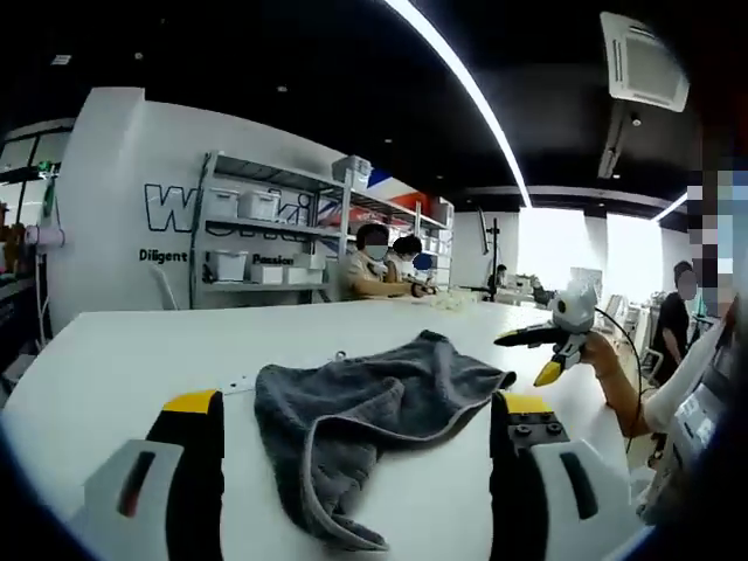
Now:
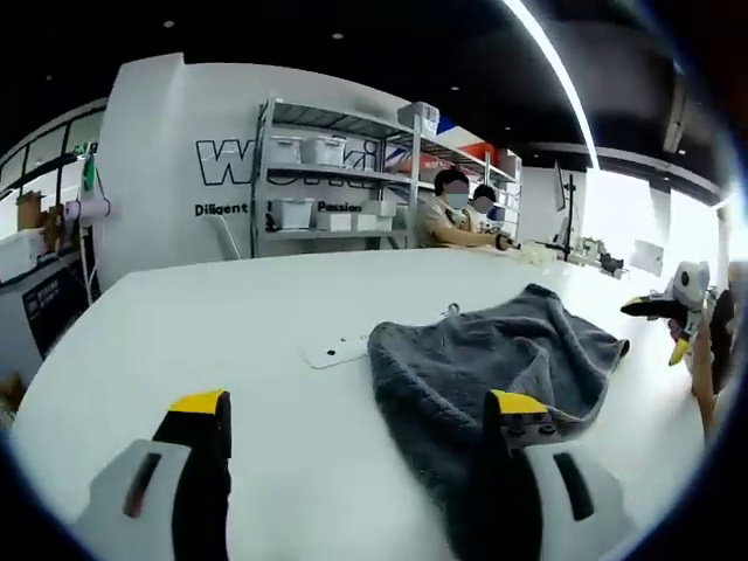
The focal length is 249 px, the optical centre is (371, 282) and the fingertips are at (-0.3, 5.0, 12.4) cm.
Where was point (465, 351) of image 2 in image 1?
[336, 387]
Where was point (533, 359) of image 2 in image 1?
[384, 393]
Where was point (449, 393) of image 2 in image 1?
[305, 415]
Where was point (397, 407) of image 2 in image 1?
[266, 421]
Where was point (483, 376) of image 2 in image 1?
[340, 405]
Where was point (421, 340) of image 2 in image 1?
[300, 379]
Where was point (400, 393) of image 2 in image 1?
[267, 411]
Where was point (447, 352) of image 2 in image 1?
[319, 388]
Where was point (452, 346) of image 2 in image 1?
[326, 384]
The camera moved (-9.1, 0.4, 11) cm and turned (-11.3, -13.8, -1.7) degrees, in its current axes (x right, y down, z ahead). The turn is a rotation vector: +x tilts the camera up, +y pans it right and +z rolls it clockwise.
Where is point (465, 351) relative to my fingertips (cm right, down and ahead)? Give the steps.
Same point in image 1: (336, 387)
Lens distortion: too large to triangulate
Depth by eye ≈ 28.5 cm
Right of the camera ≈ 11.7 cm
Down from the camera ≈ 8.5 cm
Offset = (right, down, depth) - fingertips = (11.7, 8.5, 28.5) - (-0.3, 5.0, 12.4) = (12.0, 3.5, 16.1) cm
Would the fingertips close on that exact spot? no
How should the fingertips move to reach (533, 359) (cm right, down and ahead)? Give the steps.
Same point in image 1: (384, 393)
Lens distortion: too large to triangulate
Depth by eye ≈ 24.2 cm
Right of the camera ≈ 19.5 cm
Down from the camera ≈ 9.3 cm
Offset = (right, down, depth) - fingertips = (19.5, 9.3, 24.2) - (-0.3, 5.0, 12.4) = (19.8, 4.3, 11.8) cm
Would the fingertips close on that exact spot? no
